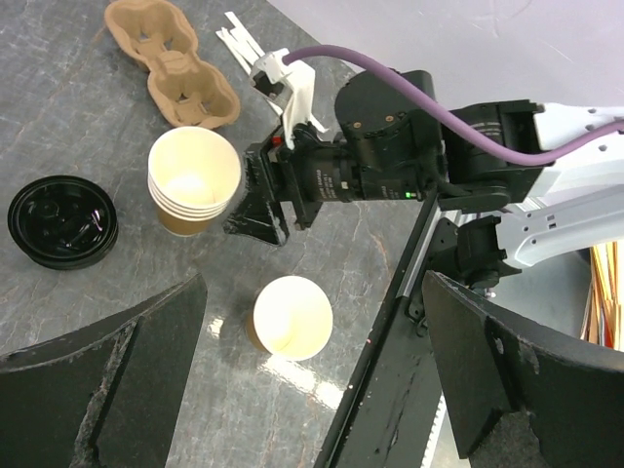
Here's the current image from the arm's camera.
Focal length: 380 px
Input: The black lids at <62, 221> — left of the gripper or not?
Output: yes
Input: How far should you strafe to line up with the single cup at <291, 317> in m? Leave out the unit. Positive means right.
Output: -0.032
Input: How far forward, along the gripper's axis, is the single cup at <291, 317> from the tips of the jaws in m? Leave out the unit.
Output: 0.149
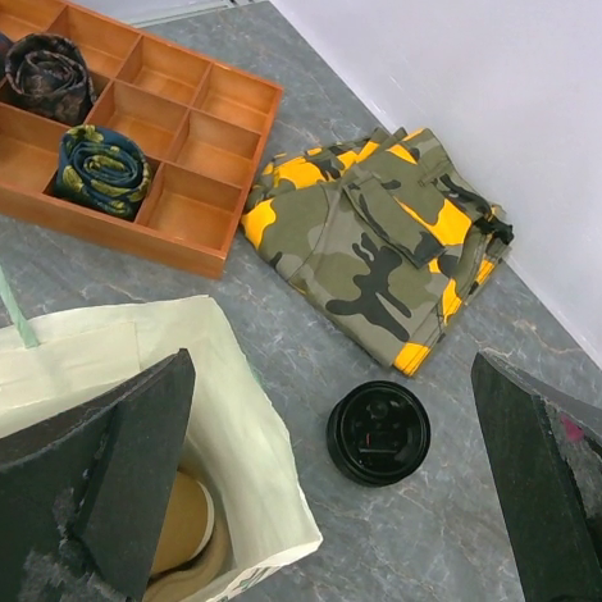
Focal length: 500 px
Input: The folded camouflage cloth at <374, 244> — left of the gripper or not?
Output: no
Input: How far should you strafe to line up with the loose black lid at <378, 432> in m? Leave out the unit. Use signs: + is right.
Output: 0.040
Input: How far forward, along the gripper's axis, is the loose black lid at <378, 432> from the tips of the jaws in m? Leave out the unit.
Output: 0.125
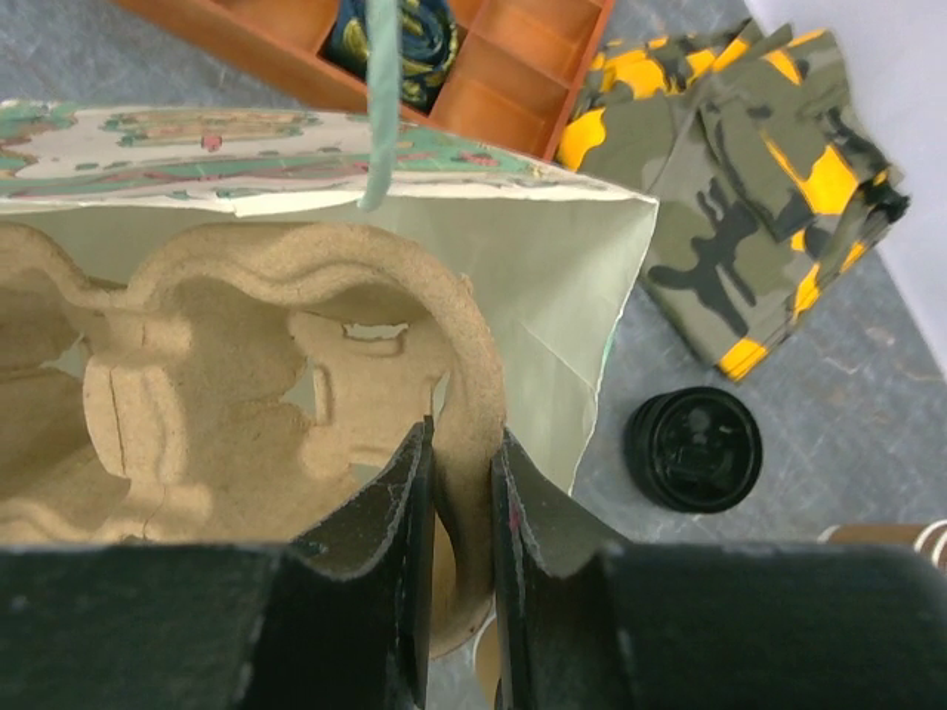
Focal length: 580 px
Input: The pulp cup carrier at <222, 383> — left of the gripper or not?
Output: yes
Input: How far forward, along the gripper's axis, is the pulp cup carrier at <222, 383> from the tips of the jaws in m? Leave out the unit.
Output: 0.017
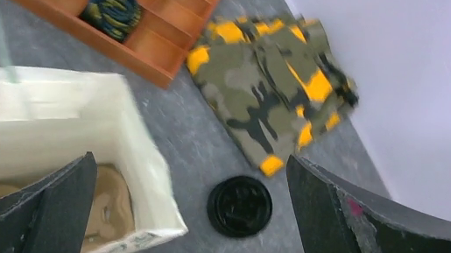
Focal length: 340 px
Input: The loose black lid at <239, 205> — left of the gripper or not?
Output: no
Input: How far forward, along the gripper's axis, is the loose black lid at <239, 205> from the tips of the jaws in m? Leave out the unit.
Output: 0.149
